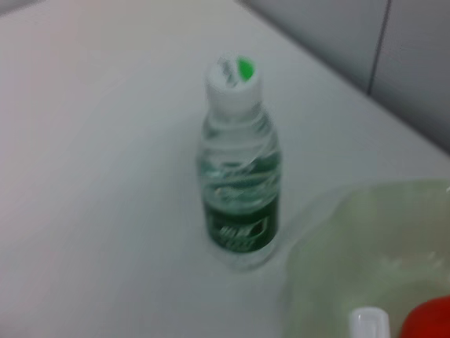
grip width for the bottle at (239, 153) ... 56 mm
